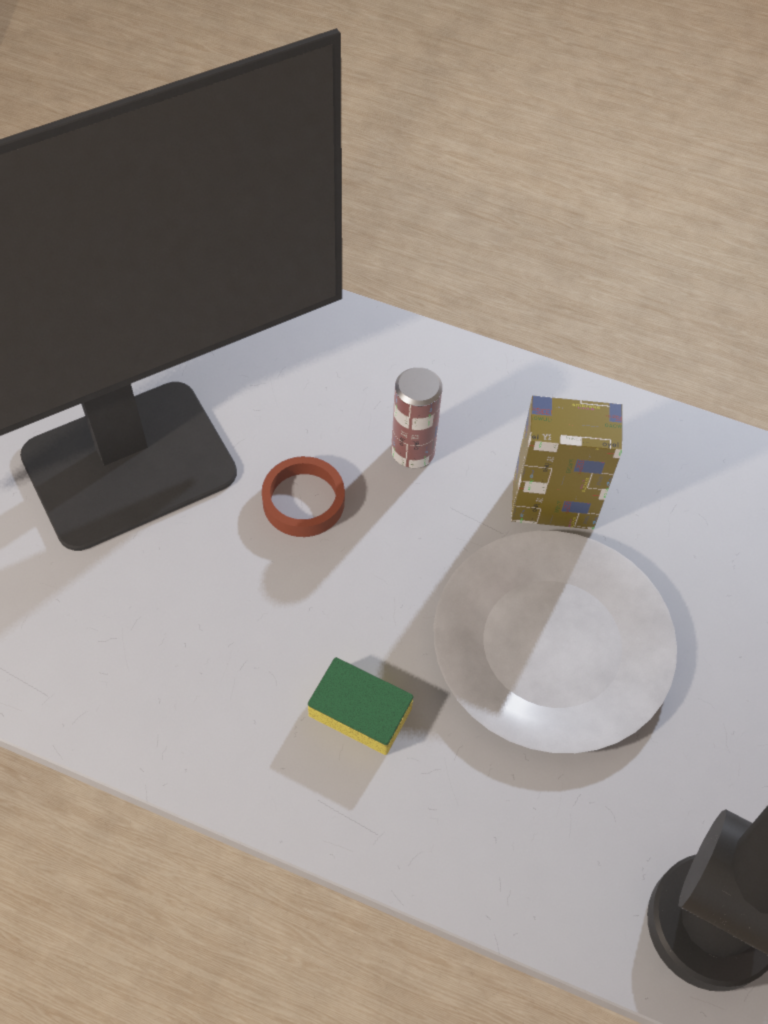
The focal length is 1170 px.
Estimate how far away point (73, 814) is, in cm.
205.4
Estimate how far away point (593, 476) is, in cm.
125.9
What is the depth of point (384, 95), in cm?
303.8
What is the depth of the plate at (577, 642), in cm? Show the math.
True size ≈ 26.1 cm
Edge pixels: (434, 642), (675, 642)
Size in the image = 675 - 434 = 241 px
Distance from the camera = focal length × true size / size in the image = 1170 × 26.1 / 241 = 126.7 cm
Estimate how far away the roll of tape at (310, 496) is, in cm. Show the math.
True size ≈ 9.4 cm
Edge pixels: (262, 496), (344, 496)
Size in the image = 344 - 262 = 82 px
Distance from the camera = focal length × true size / size in the image = 1170 × 9.4 / 82 = 134.1 cm
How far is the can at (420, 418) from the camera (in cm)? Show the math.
True size ≈ 5.1 cm
Edge pixels: (393, 415), (438, 420)
Size in the image = √((438 - 393)² + (420 - 415)²) = 45 px
Distance from the camera = focal length × true size / size in the image = 1170 × 5.1 / 45 = 132.6 cm
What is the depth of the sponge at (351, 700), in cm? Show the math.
True size ≈ 9.6 cm
Edge pixels: (318, 684), (401, 726)
Size in the image = √((401 - 318)² + (726 - 684)²) = 93 px
Distance from the camera = focal length × true size / size in the image = 1170 × 9.6 / 93 = 120.8 cm
